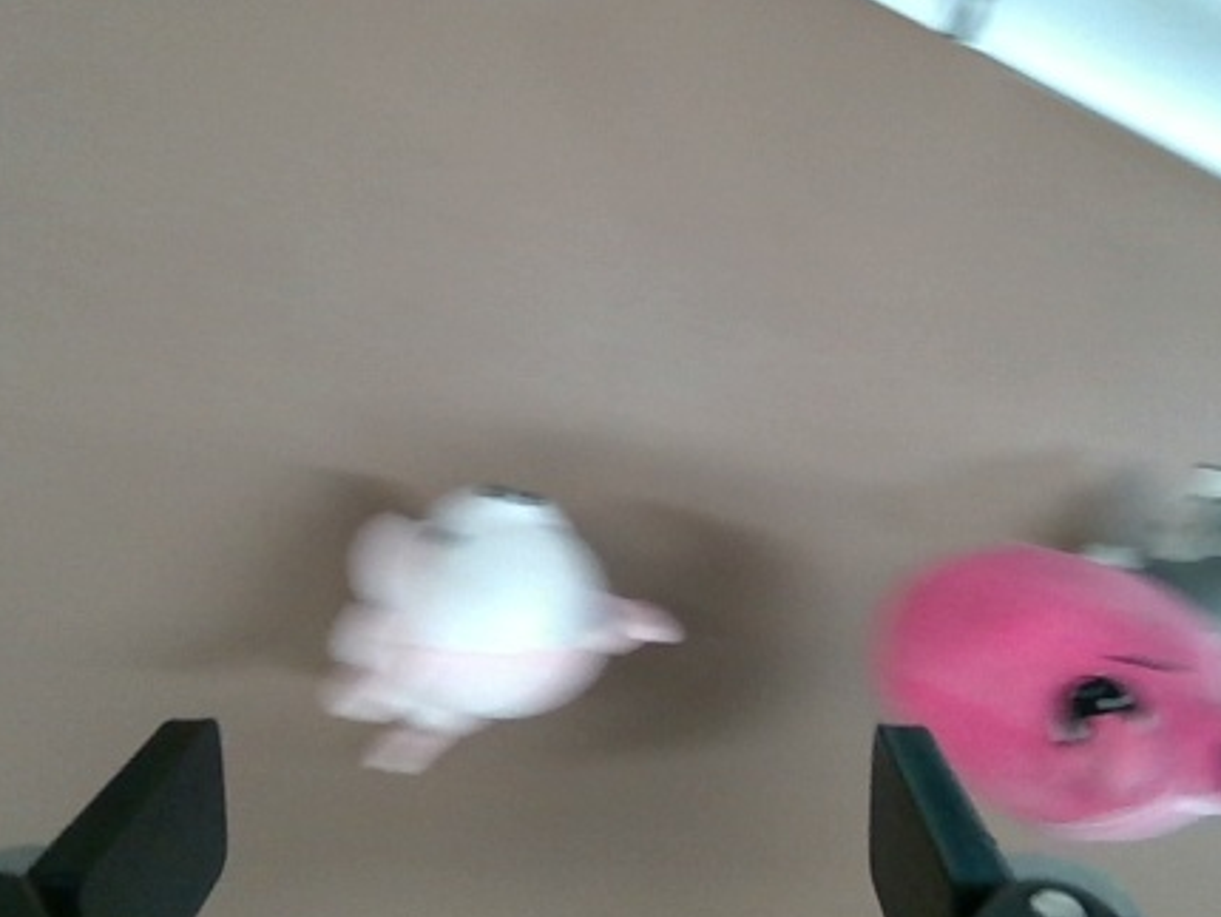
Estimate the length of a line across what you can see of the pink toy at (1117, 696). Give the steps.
Actual size ≈ 13.0 cm
Endpoints: (1071, 836), (1155, 586)
Apparent size = √((1155 − 1071)² + (836 − 586)²) = 264 px
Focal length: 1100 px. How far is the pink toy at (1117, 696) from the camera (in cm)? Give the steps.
Depth = focal length × actual size ÷ apparent size = 1100 × 13.0 ÷ 264 = 54.2 cm
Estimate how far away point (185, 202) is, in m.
0.587
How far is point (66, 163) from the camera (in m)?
0.560
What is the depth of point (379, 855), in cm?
65.1
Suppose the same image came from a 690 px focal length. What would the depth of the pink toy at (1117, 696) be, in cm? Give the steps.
Depth = focal length × actual size ÷ apparent size = 690 × 13.0 ÷ 264 = 34.0 cm
